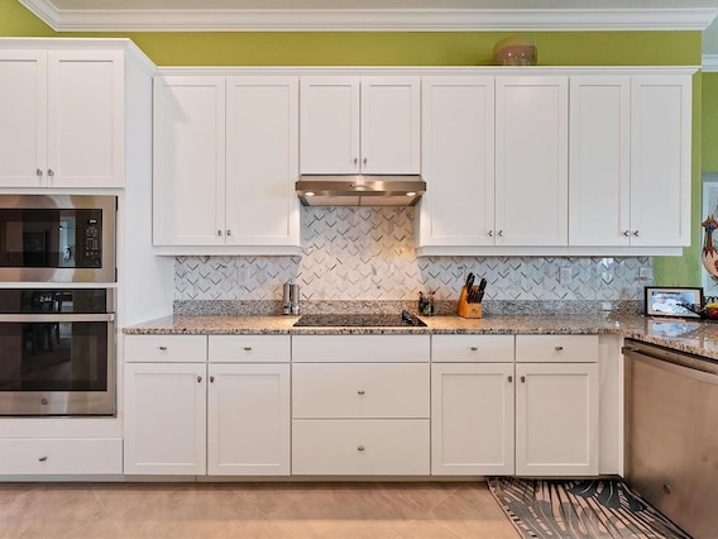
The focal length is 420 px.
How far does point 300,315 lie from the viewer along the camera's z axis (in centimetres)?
288

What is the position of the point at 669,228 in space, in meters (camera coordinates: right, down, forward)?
(1.92, -0.25, 2.61)

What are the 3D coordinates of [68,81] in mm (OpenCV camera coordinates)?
(-1579, -1022, 2267)

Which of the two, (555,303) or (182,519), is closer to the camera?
(182,519)

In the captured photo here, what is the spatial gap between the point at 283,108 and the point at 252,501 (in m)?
2.26

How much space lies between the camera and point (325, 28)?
9.44 feet

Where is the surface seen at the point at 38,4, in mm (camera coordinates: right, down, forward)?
(-2061, -1703, 2676)

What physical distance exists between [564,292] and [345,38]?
234 cm

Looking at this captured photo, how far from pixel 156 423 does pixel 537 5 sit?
3496mm

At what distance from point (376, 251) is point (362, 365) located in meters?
0.93

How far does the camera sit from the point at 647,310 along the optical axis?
2.83 metres

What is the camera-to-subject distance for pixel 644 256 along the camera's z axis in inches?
111

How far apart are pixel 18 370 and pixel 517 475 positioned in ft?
9.15

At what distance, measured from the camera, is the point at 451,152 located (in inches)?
102

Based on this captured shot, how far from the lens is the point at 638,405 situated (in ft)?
7.25

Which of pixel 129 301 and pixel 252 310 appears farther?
pixel 252 310

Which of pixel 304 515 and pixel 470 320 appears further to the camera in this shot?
pixel 470 320

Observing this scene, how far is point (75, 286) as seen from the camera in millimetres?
2244

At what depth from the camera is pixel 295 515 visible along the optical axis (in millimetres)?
2099

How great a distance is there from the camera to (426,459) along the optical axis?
90.7 inches

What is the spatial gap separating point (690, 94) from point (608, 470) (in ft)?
7.55
